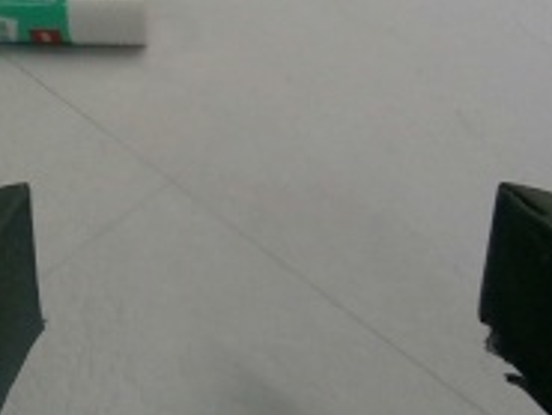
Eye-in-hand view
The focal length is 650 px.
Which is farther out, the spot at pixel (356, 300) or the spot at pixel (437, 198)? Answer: spot at pixel (437, 198)
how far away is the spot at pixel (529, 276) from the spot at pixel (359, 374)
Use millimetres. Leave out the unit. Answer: 69
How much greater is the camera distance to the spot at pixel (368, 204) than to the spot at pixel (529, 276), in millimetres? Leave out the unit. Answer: 95
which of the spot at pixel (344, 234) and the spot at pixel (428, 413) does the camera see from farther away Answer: spot at pixel (344, 234)
